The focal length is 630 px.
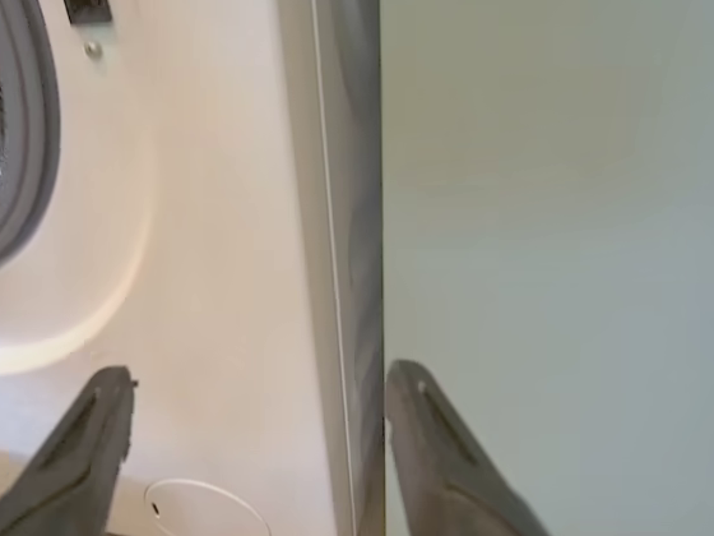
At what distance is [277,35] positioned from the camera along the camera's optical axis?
0.818 ft

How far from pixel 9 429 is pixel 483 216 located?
16.08 inches

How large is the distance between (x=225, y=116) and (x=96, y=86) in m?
0.078

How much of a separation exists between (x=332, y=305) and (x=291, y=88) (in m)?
0.122

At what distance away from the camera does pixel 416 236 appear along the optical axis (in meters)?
0.300

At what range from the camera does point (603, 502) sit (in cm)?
38.8

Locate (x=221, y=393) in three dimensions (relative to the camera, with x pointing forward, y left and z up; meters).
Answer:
(0.384, 0.086, -0.081)

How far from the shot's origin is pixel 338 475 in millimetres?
421

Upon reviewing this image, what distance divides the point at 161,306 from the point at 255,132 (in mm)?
130

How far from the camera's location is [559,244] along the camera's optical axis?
29.2 centimetres

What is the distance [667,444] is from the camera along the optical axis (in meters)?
0.352

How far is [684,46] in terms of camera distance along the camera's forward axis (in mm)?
240

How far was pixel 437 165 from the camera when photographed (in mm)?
278

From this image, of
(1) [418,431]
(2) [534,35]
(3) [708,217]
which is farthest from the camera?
(3) [708,217]

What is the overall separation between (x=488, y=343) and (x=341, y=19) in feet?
0.571

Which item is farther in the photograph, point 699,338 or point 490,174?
point 699,338

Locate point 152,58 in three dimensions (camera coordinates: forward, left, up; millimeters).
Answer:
(262, 89, 92)

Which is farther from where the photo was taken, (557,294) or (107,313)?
(107,313)

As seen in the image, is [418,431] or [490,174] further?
[490,174]

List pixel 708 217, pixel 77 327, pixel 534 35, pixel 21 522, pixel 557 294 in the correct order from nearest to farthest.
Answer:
1. pixel 21 522
2. pixel 534 35
3. pixel 708 217
4. pixel 557 294
5. pixel 77 327

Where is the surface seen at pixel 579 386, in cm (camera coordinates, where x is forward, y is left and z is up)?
(33.7, -11.1, -6.1)

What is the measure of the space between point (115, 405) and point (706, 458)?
13.91 inches

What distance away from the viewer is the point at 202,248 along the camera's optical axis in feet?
1.043
